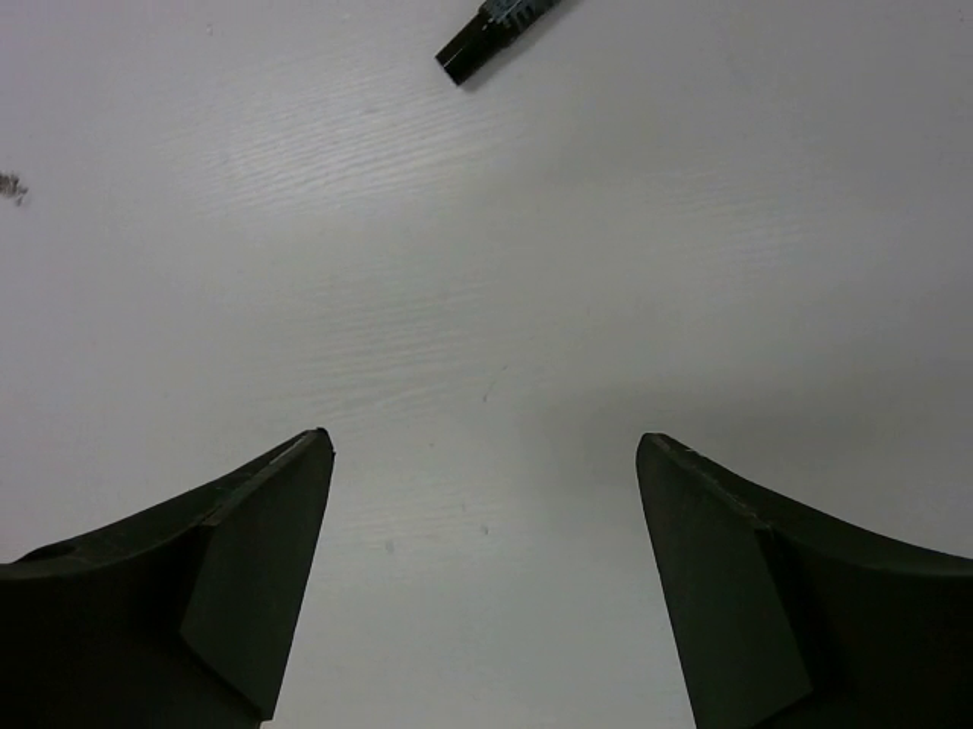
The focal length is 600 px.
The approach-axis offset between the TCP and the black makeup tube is 171 mm.
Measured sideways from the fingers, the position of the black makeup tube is 5 mm right.
